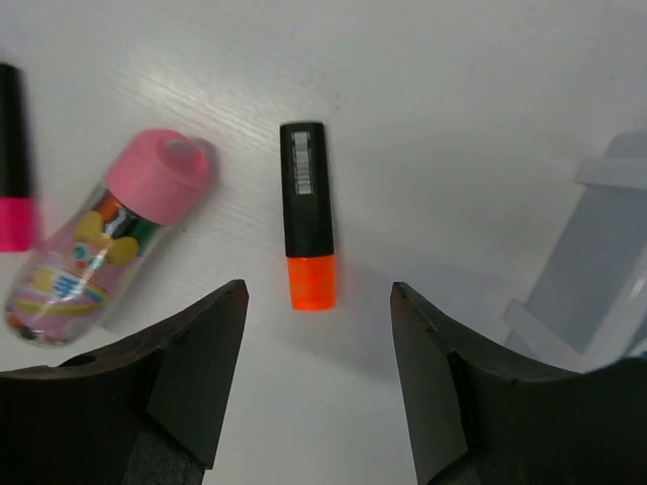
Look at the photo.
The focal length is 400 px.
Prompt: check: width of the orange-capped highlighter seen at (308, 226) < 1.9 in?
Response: Yes.

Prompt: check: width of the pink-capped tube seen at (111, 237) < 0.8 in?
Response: No.

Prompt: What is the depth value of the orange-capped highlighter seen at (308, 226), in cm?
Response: Looks like 21.9 cm.

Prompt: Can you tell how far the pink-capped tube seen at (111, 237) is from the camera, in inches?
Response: Roughly 7.8 in from the viewpoint.

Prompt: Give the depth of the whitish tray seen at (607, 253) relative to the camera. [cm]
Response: 18.1 cm or so.

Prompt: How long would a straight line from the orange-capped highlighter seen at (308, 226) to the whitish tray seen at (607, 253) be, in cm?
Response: Roughly 14.5 cm in a straight line.

